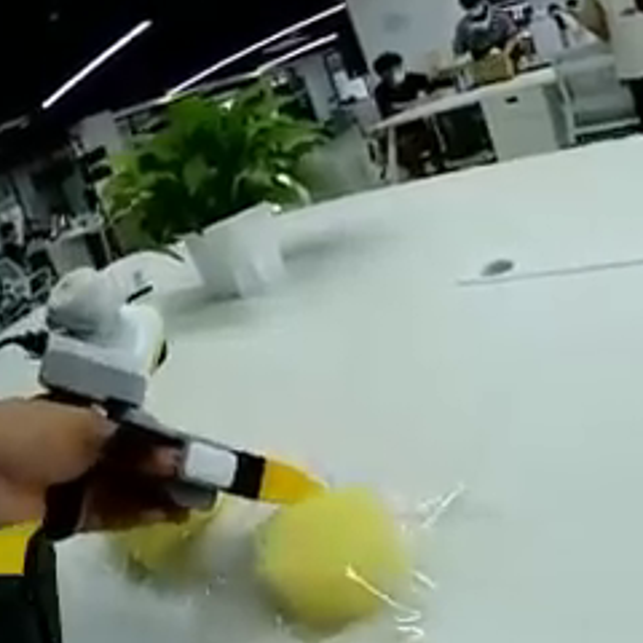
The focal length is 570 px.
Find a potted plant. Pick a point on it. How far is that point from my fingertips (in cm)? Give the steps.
Where the fingertips would meet: pixel (439, 514), depth ≈ 12.8 cm
Potted plant: pixel (202, 186), depth ≈ 80.1 cm
Forward = object depth − fingertip depth = 80.1 − 12.8 = 67.3 cm
Right of the fingertips ≈ -29.4 cm
Down from the fingertips ≈ -20.2 cm
Straight-line distance = √(forward² + right² + down²) = √(67.3² + (-29.4)² + (-20.2)²) = 76.2 cm
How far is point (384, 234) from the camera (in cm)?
94.8
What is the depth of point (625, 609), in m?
0.214
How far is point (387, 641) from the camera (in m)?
0.243
